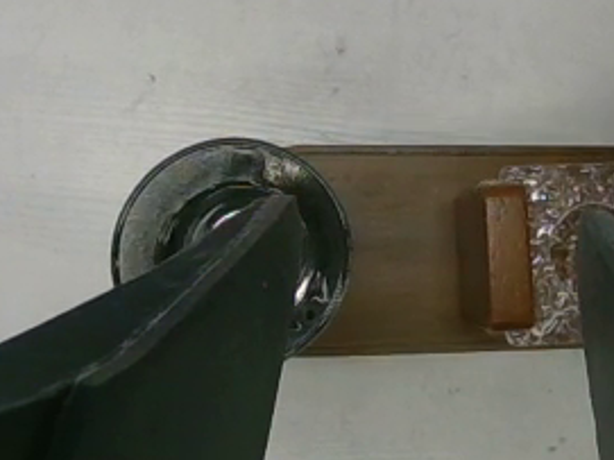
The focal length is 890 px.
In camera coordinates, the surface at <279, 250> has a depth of 14.5 centimeters.
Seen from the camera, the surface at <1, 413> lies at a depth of 7.0 centimeters.
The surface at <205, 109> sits 46.3 centimeters from the camera.
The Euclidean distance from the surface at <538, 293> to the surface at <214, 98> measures 19.7 centimeters.
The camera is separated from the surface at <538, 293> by 36.4 centimeters.
